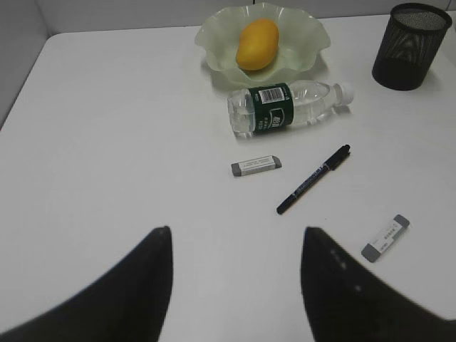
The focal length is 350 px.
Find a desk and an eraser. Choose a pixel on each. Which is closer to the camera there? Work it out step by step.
Desk: at (107, 142), depth ≈ 49.0 cm
Eraser: at (256, 164), depth ≈ 44.4 cm
Compare the depths: 44.4 < 49.0
Closer: eraser
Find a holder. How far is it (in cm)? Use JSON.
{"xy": [411, 45], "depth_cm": 49.5}
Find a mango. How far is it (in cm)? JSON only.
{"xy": [258, 44], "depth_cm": 55.5}
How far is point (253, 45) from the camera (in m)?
0.553
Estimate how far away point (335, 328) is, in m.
0.087
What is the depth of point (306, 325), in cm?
32.7
